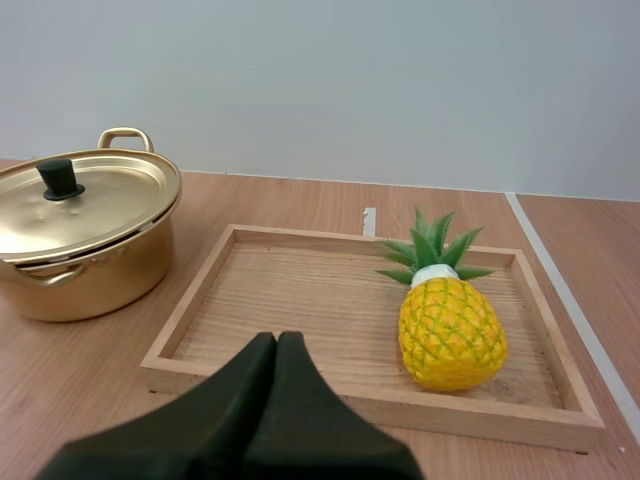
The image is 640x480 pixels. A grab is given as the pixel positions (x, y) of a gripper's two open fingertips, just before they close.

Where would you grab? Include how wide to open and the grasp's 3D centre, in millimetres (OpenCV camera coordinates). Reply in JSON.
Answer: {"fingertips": [[375, 324], [508, 332]], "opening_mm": 82, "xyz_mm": [74, 53, 241]}

